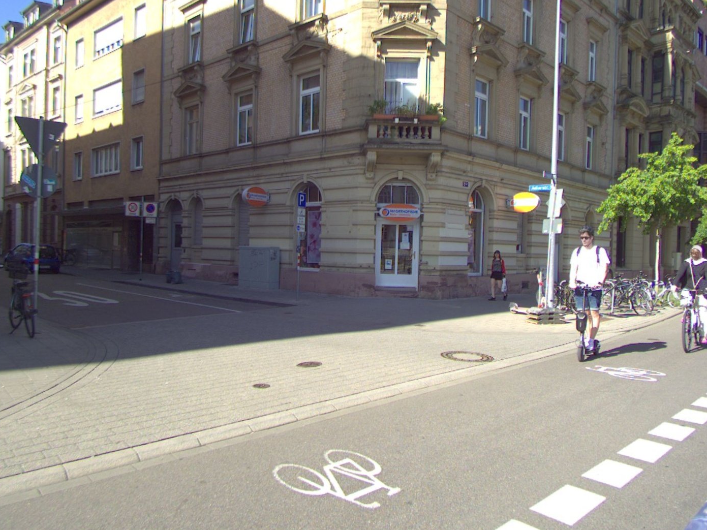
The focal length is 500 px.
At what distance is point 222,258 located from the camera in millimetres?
20336

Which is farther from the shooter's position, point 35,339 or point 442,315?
point 442,315

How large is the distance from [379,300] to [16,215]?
31469mm

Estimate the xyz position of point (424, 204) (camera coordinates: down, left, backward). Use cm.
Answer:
(-187, -226, -1625)

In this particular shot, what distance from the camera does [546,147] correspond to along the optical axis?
20597 millimetres

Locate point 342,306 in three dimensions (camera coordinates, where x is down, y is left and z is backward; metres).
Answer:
(1.07, 0.30, -13.72)

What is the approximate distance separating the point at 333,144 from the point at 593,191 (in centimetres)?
1348

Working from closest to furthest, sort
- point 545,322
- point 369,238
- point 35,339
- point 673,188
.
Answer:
point 35,339, point 545,322, point 369,238, point 673,188

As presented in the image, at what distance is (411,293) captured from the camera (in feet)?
52.7

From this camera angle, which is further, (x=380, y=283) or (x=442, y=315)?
(x=380, y=283)

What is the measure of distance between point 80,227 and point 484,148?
23.0 metres

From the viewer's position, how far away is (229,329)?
9649 mm

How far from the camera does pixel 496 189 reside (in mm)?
18151

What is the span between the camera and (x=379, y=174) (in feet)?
52.5

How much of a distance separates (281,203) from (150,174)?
9251 mm

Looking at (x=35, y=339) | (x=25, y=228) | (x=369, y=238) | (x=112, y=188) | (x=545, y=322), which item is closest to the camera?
(x=35, y=339)

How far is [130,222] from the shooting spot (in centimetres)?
2505

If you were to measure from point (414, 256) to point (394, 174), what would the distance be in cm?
261

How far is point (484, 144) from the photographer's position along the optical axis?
692 inches

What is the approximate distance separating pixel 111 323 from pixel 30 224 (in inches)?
1116

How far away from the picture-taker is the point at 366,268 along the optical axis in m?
16.1

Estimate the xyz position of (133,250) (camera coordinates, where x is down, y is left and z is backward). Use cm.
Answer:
(-72, 1126, -2520)

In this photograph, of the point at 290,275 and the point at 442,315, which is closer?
the point at 442,315
